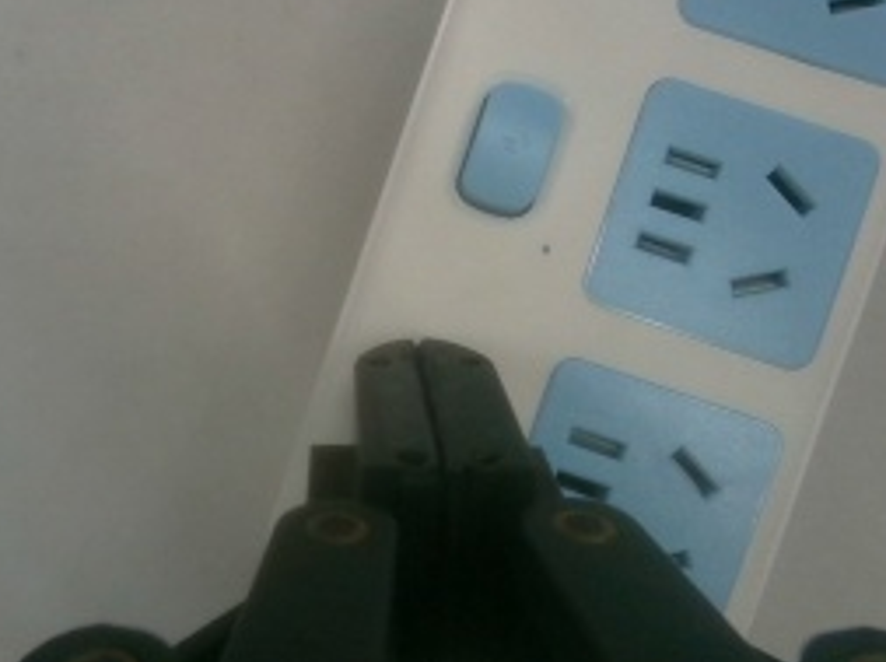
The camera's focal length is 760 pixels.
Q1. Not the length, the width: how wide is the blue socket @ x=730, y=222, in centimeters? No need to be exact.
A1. Approx. 3cm

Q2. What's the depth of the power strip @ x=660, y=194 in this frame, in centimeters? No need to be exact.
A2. Approx. 11cm

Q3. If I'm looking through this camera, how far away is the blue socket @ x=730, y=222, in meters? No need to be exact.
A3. Approx. 0.11m

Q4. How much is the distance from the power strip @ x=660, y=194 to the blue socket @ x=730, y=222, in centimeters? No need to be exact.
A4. Approx. 1cm

